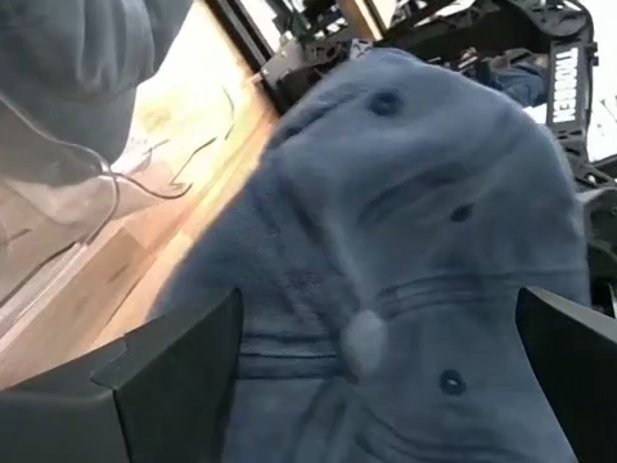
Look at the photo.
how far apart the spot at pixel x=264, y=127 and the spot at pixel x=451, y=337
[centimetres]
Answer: 60.5 cm
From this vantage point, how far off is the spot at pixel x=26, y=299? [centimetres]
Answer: 31.8 cm
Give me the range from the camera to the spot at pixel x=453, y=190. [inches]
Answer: 4.5 in
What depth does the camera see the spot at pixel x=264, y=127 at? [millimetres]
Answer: 680 mm
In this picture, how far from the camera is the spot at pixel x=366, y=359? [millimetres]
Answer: 115 mm
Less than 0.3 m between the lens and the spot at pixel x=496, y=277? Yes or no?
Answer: yes
